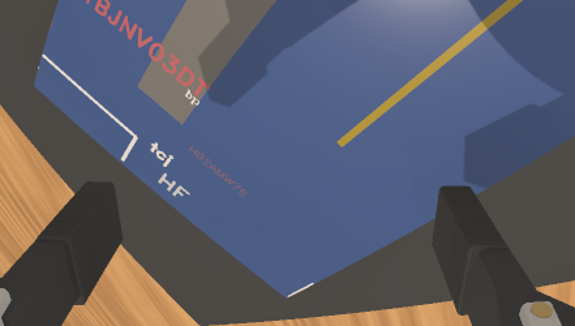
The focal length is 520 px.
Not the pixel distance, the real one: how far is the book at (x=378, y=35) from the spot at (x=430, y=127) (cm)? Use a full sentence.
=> Between the book at (x=378, y=35) and the spot at (x=430, y=127), the distance is 3.4 cm.
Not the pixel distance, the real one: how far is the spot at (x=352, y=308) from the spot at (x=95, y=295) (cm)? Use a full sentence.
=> Between the spot at (x=352, y=308) and the spot at (x=95, y=295), the distance is 23.3 cm.
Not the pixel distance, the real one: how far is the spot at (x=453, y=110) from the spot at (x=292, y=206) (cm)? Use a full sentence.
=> Between the spot at (x=453, y=110) and the spot at (x=292, y=206), the distance is 8.3 cm.
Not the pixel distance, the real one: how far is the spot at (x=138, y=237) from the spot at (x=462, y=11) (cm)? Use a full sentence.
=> Between the spot at (x=138, y=237) and the spot at (x=462, y=11), the distance is 23.2 cm.
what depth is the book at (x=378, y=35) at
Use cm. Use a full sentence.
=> The camera is separated from the book at (x=378, y=35) by 15.0 cm.
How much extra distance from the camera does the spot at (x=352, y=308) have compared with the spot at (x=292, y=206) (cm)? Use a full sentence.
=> Measured from the camera, the spot at (x=352, y=308) sits behind the spot at (x=292, y=206) by 4.5 cm.
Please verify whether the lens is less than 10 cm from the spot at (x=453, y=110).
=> No
